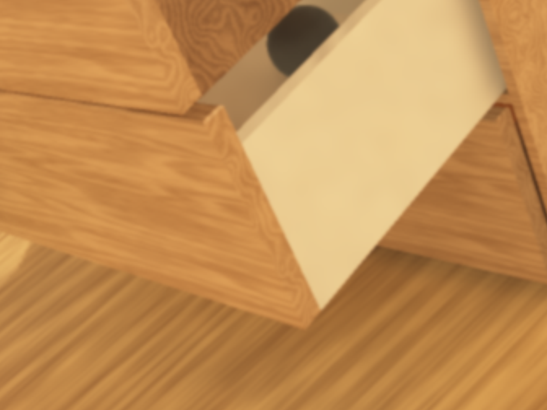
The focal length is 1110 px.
* **the spot at pixel (87, 113) camera distance:** 47 centimetres
* **further back: the spot at pixel (96, 30) or the ball @ (298, 36):** the ball @ (298, 36)
* **distance from the ball @ (298, 36) to the spot at pixel (96, 30):** 22 centimetres
* **further back: the spot at pixel (132, 205) or the spot at pixel (476, 309):** the spot at pixel (476, 309)
* **depth reading for the spot at pixel (484, 246):** 64 centimetres
* **measured depth of the spot at pixel (253, 51):** 70 centimetres
* **real distance the spot at pixel (87, 113) to the spot at pixel (476, 309):** 28 centimetres
* **estimated 3D distance, the spot at pixel (539, 17) to the spot at pixel (253, 51):** 19 centimetres
